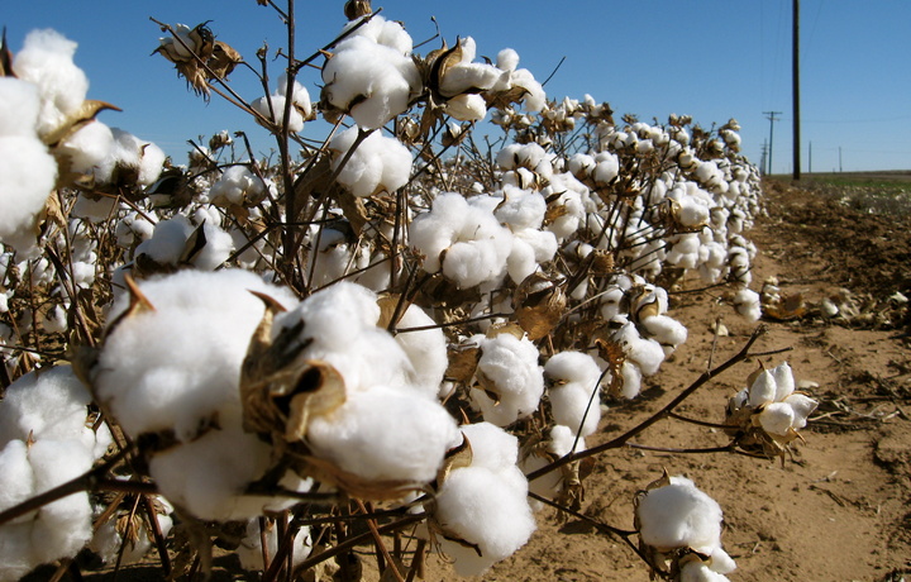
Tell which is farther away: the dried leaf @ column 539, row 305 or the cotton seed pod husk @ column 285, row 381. The dried leaf is more distant.
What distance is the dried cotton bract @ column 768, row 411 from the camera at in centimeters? The dried cotton bract @ column 768, row 411 sits about 53.1 cm away.
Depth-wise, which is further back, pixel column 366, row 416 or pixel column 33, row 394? That's pixel column 33, row 394.
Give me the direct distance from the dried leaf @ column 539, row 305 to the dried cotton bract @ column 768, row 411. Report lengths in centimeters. About 17.0 cm, straight-line.
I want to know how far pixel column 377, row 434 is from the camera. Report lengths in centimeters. About 25.4 cm.
